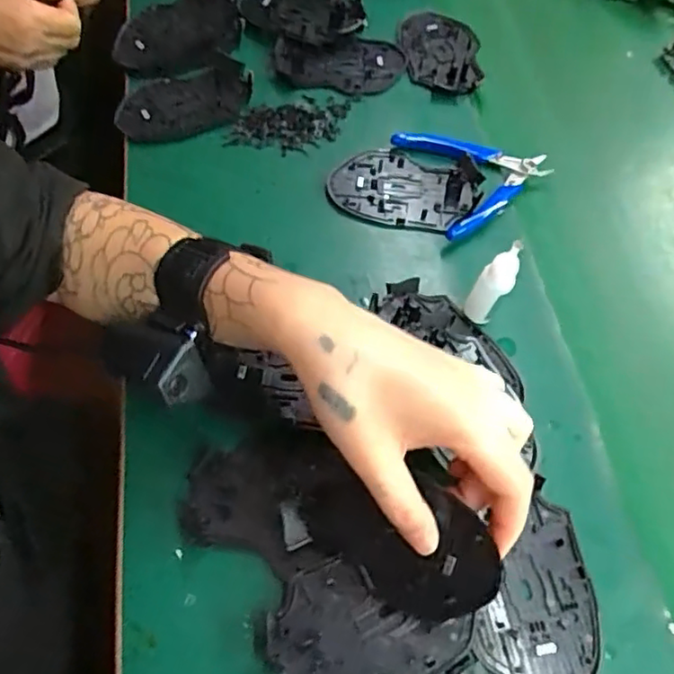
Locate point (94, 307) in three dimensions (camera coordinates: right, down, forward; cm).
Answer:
(-14.8, -1.8, 38.0)

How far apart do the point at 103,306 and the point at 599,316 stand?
1.140ft

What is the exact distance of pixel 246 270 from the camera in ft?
1.053

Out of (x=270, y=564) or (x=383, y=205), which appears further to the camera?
(x=383, y=205)

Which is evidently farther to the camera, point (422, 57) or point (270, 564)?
point (422, 57)

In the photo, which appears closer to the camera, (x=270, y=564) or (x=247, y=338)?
(x=247, y=338)

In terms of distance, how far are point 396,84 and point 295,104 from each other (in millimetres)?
96

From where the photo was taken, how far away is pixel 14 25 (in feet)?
1.730

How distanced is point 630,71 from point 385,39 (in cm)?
23.7

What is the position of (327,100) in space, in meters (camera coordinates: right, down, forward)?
(-0.008, -0.207, 0.543)

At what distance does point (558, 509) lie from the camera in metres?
0.369

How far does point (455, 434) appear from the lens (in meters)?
0.276

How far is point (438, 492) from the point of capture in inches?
11.96

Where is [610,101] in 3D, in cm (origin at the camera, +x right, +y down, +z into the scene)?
(25.2, -21.7, 57.2)

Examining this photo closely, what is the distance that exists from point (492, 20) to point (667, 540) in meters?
0.516

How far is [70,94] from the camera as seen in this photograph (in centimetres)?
79.5

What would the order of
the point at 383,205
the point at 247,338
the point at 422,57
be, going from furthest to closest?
the point at 422,57 → the point at 383,205 → the point at 247,338

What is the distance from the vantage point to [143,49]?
55.4 cm

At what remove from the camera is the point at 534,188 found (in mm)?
513

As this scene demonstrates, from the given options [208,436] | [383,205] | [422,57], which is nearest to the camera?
[208,436]

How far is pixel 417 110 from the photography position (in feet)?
1.766

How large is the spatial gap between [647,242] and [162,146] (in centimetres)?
39.8

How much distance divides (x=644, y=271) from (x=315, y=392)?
324 millimetres
